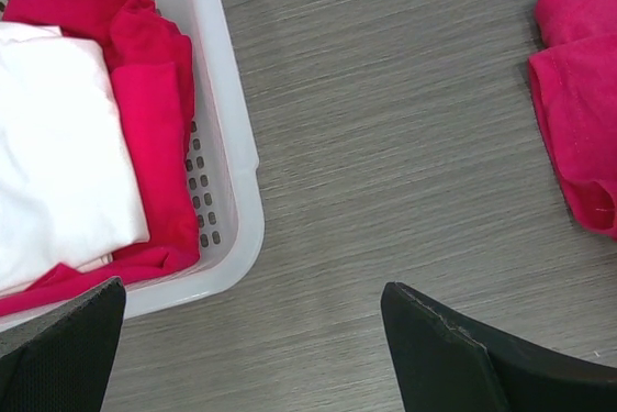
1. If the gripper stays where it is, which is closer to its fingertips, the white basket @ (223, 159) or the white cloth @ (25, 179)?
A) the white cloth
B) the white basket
B
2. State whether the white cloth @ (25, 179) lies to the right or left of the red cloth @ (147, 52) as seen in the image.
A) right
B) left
B
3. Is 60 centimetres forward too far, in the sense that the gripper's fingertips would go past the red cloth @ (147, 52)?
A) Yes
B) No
A
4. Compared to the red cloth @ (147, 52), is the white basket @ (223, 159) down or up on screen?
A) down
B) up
A
